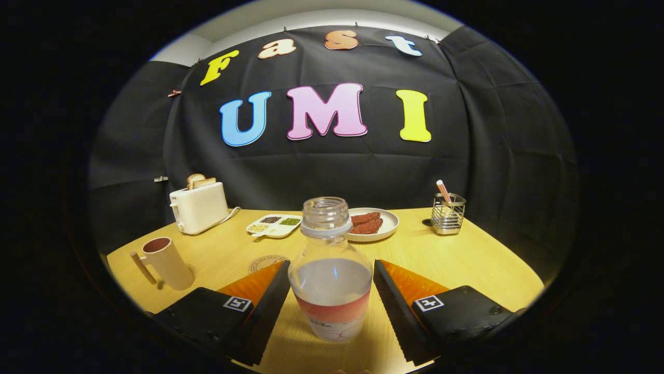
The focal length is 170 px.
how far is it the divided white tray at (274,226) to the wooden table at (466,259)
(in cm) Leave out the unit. 47.9
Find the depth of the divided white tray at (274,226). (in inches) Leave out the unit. 17.6
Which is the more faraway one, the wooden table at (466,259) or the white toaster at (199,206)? white toaster
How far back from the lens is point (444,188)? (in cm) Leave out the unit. 28.8
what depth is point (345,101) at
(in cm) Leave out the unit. 62.6
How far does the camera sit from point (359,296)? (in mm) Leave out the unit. 103
